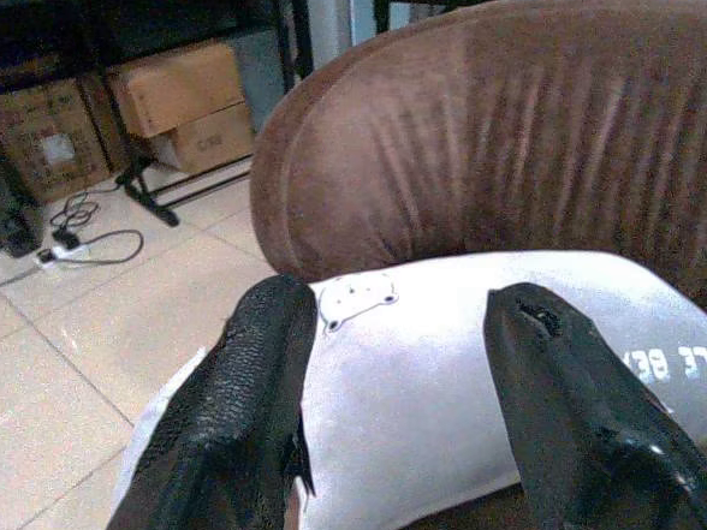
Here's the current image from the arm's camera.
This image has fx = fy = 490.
1. Give the depth of pixel <15, 412> relative to the camera. (Unit: centimetres) Use a full sentence.
Pixel <15, 412> is at a depth of 109.1 cm.
2. Which is nearest the camera out of pixel <568, 142> and pixel <598, 357>? Use a full sentence.
Between pixel <568, 142> and pixel <598, 357>, the one more in the foreground is pixel <598, 357>.
3. Find which of pixel <398, 275> and pixel <425, 388> lies farther from the camera. Use a full sentence.
Measured from the camera, the farther of pixel <398, 275> and pixel <425, 388> is pixel <398, 275>.
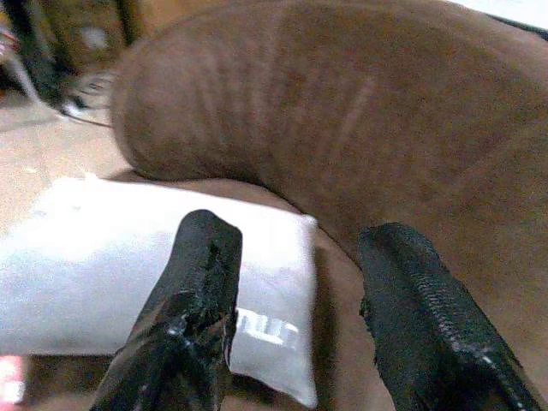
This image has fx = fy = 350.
4. Give the depth of pixel <325, 236> relative to the camera. (Unit: centimetres) Use a full sentence.
Pixel <325, 236> is at a depth of 62.9 cm.
5. Which is nearest the camera out of pixel <408, 176> and pixel <350, 127>? Use a full sentence.
Between pixel <408, 176> and pixel <350, 127>, the one more in the foreground is pixel <408, 176>.
6. Find which of pixel <340, 169> and pixel <269, 306> lies farther from the camera. Use a full sentence.
Measured from the camera, the farther of pixel <340, 169> and pixel <269, 306> is pixel <340, 169>.
